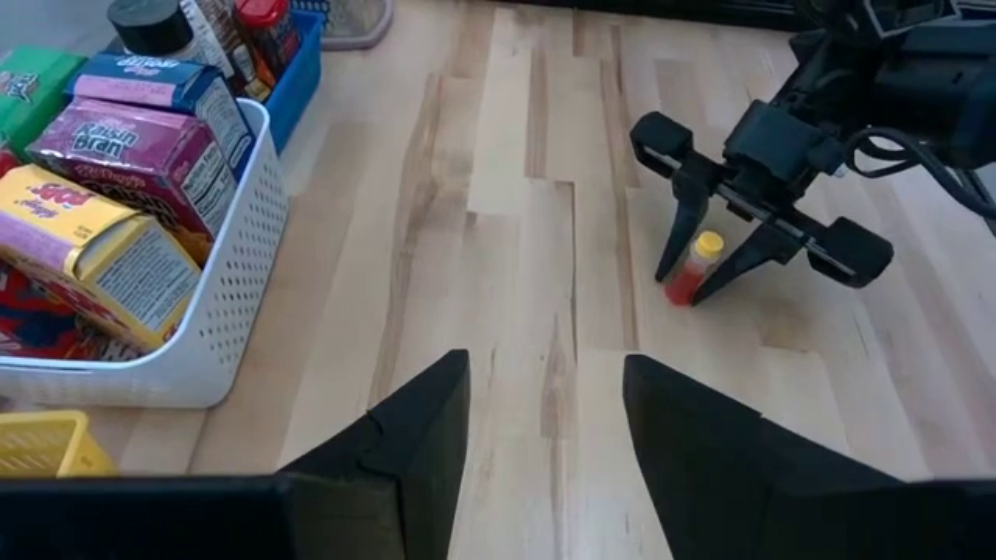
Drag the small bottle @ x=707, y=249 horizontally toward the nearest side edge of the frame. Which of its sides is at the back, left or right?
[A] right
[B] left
B

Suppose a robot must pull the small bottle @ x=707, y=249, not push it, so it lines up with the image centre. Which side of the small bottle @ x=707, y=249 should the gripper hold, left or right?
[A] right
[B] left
B

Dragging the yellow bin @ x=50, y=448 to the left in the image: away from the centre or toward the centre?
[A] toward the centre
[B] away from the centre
B

